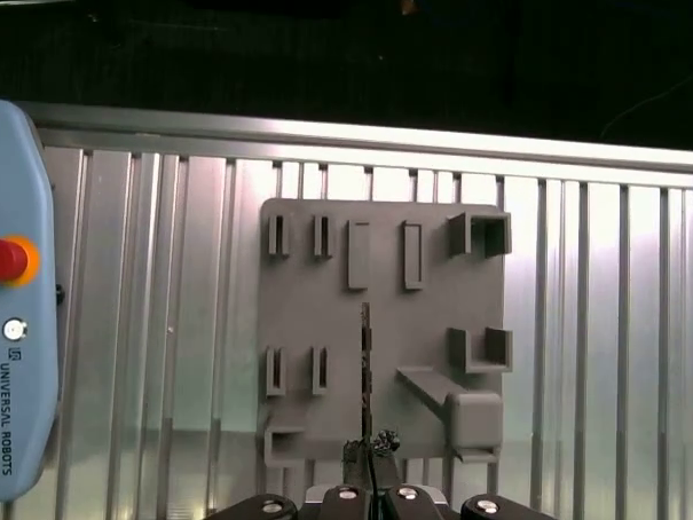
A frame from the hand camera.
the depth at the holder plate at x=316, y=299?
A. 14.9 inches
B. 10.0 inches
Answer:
A
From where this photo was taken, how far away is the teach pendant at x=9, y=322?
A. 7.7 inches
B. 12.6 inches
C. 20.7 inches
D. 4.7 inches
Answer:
B
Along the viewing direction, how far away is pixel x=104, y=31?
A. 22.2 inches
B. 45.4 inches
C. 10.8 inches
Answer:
B
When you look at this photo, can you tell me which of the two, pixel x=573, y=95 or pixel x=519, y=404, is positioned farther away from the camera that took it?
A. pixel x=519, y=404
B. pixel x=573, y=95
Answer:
B
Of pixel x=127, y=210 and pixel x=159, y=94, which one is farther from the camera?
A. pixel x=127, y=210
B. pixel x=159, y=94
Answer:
B
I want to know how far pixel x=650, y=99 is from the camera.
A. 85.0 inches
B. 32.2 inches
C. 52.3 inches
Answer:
C
